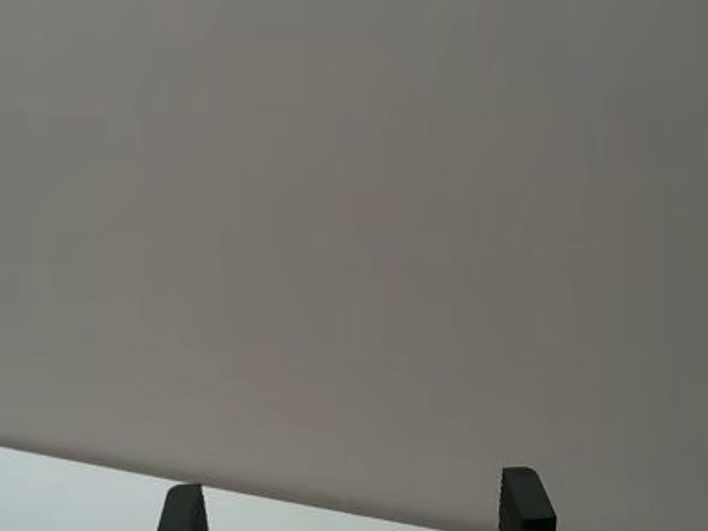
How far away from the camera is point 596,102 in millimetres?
333

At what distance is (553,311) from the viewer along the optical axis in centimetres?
37.5

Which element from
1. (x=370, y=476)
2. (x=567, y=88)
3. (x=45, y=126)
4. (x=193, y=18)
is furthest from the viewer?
(x=370, y=476)

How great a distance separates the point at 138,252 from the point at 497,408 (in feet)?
0.767

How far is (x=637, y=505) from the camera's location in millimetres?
404

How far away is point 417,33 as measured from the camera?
13.47 inches

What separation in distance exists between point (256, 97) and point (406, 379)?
0.590 feet

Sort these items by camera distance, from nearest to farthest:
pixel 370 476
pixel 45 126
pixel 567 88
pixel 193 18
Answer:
pixel 567 88 < pixel 193 18 < pixel 45 126 < pixel 370 476

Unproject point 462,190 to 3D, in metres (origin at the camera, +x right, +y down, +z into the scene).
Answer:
(0.055, -0.038, 0.364)

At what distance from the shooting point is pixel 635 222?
348mm

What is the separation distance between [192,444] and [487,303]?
8.87 inches

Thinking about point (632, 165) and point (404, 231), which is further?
point (404, 231)

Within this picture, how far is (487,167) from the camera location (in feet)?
1.170

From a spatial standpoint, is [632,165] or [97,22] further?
[97,22]

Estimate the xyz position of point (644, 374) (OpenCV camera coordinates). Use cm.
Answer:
(15.5, 5.8, 37.5)

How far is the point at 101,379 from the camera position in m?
0.469

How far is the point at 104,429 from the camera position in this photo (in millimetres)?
483

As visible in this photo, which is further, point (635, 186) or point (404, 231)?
point (404, 231)

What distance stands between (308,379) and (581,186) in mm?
194

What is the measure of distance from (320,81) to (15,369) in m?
0.304

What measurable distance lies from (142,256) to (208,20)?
14.5 centimetres

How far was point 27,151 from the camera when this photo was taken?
16.56 inches

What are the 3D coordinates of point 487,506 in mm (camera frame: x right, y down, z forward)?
(83, 150, 430)
